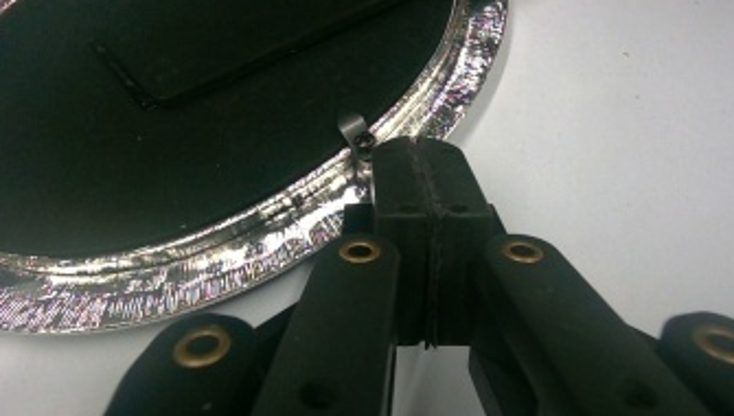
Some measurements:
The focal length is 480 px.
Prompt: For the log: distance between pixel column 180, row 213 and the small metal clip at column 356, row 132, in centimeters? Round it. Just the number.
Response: 4

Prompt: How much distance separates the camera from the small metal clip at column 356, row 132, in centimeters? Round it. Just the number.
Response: 10

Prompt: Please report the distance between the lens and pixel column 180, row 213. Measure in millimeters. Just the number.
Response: 96

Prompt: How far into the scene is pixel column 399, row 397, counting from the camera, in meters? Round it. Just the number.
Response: 0.10

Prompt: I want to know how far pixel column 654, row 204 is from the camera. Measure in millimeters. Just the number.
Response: 113

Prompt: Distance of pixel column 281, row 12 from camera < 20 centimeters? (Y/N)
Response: Y.

